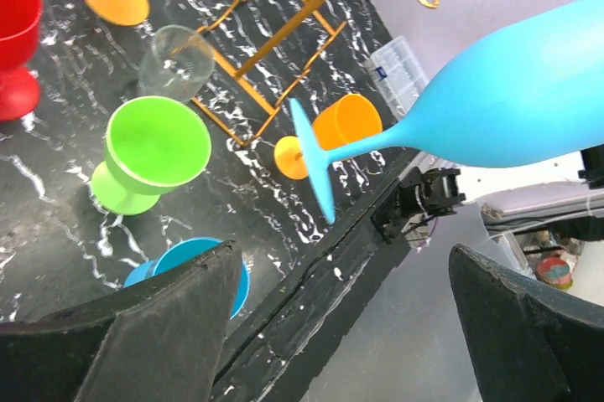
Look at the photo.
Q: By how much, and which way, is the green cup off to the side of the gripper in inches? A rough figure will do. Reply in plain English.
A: 8 in to the left, more or less.
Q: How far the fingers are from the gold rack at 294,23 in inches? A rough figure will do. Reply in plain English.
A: About 13 in from the gold rack at 294,23.
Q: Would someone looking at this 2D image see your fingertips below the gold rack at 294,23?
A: Yes.
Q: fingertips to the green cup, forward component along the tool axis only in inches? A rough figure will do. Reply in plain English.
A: About 8 in.
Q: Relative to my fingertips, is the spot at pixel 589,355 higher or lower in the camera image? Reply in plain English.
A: The spot at pixel 589,355 is lower in the camera image.
